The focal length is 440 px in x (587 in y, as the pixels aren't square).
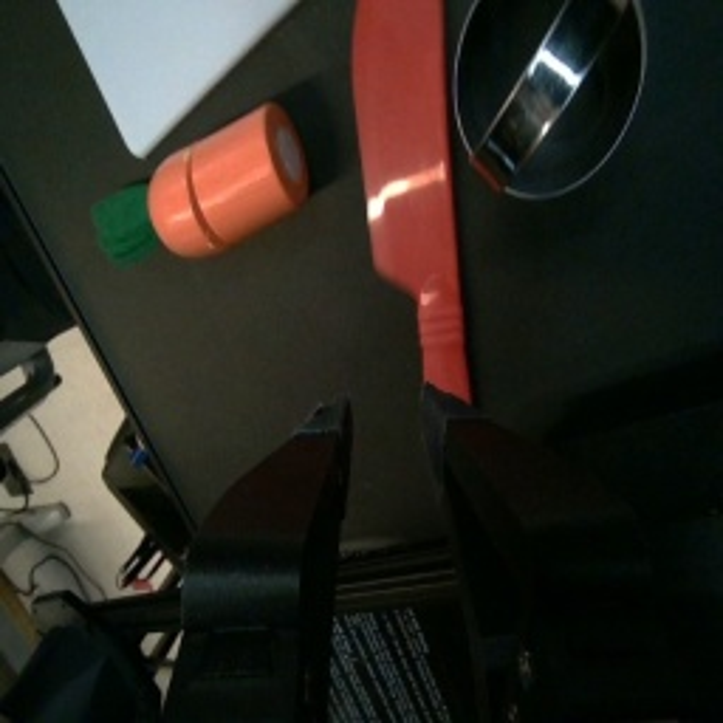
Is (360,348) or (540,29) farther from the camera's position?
(360,348)

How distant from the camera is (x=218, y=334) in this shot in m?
0.289

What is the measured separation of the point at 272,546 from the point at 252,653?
0.012 m

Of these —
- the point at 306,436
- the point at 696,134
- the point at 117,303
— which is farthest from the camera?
the point at 117,303

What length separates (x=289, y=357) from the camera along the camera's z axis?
27.7 centimetres

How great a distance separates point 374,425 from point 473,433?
6.59 inches

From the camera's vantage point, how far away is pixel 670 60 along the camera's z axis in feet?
0.557

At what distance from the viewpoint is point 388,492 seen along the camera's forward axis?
28.7 cm

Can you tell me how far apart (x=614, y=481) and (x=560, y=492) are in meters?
0.162

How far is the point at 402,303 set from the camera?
240 mm

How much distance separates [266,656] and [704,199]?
8.25 inches

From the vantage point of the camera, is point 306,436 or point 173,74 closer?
point 306,436

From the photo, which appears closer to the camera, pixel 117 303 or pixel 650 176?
pixel 650 176

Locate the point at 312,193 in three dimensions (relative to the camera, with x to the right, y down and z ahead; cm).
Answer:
(-2.8, -6.8, 23.6)

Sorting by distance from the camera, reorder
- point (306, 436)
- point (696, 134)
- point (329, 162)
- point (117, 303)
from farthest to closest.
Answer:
1. point (117, 303)
2. point (329, 162)
3. point (696, 134)
4. point (306, 436)

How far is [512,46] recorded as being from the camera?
0.600ft

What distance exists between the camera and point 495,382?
23.6cm

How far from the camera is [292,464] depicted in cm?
9.7

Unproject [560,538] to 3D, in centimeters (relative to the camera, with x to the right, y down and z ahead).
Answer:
(3.2, 2.2, 7.2)

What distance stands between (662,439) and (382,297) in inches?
5.82

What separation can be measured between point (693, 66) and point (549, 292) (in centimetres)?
8.3

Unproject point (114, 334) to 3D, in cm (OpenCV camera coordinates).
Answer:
(-18.3, -1.5, 32.1)

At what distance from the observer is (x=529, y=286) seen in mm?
214
